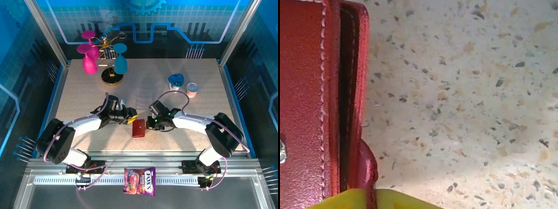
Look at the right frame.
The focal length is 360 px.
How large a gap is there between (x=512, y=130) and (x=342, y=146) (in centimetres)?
5.3

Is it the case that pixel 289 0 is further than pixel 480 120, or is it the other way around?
pixel 480 120

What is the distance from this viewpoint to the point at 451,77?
0.397 ft

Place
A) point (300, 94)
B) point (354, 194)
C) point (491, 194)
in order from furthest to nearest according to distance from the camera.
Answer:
point (491, 194)
point (300, 94)
point (354, 194)

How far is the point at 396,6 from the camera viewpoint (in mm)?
120

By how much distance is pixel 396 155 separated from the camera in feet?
0.454

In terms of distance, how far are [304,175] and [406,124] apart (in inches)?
1.57

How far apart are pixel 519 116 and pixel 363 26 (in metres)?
0.056

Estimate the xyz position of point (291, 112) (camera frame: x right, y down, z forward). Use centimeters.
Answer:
(-4.1, 0.3, 11.3)

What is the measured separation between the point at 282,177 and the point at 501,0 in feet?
0.313

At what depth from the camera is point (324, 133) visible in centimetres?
10.6

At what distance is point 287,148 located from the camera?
120 mm

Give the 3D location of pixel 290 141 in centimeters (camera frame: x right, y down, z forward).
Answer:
(-4.3, 1.2, 11.8)

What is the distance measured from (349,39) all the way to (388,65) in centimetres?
3.2

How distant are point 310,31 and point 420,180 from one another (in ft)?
0.230

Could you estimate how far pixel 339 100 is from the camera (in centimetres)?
10.4

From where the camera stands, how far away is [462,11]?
0.113 meters

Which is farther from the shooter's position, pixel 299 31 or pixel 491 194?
pixel 491 194

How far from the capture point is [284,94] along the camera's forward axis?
0.367ft

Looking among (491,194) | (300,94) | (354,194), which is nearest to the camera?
(354,194)

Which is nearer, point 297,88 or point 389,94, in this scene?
point 297,88

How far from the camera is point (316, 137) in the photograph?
10.9cm

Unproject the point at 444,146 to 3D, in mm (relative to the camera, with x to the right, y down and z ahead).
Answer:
(8, 15, 130)
